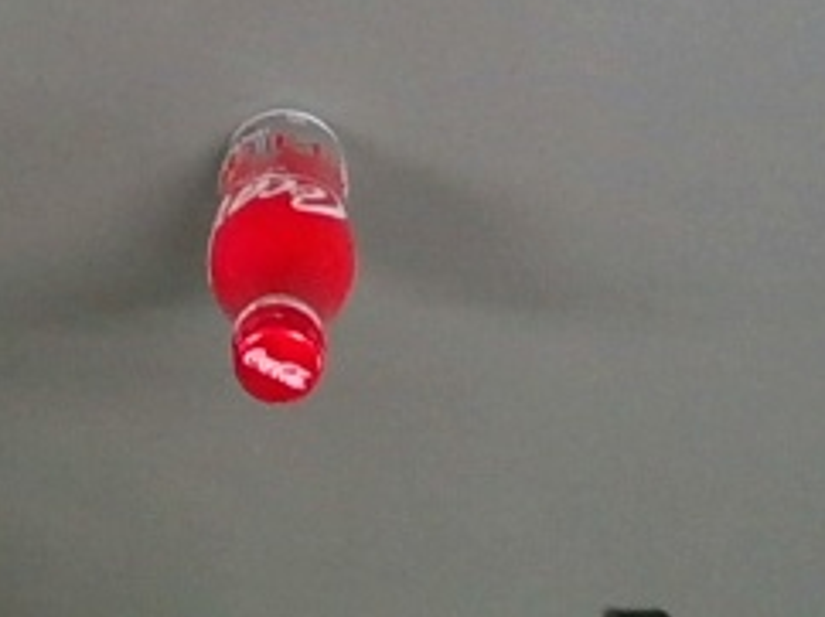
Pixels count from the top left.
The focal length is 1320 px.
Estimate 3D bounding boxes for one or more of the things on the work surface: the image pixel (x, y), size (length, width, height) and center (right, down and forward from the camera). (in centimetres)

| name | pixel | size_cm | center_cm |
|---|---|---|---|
| red soda bottle | [281, 247] | [4.3, 4.2, 18.7] | [-4.6, -3.5, 46.3] |

